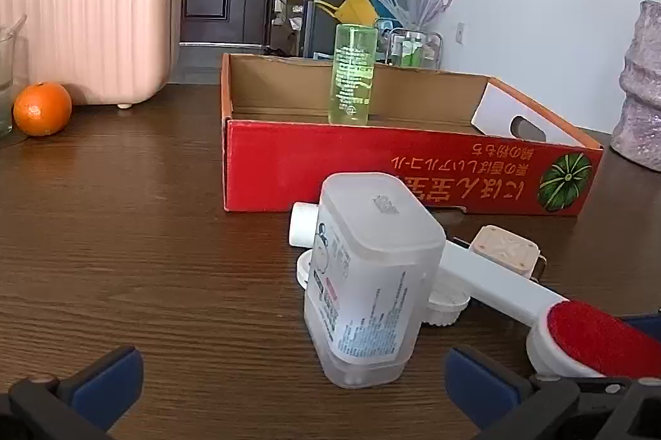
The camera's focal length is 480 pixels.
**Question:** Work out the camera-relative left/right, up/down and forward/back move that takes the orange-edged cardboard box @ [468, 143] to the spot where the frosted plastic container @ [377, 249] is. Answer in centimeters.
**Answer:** left by 9.8cm; down by 7.3cm; back by 15.4cm

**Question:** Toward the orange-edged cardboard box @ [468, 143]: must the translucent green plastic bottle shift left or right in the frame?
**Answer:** right

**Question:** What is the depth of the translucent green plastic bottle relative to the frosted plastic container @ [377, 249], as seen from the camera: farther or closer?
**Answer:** farther

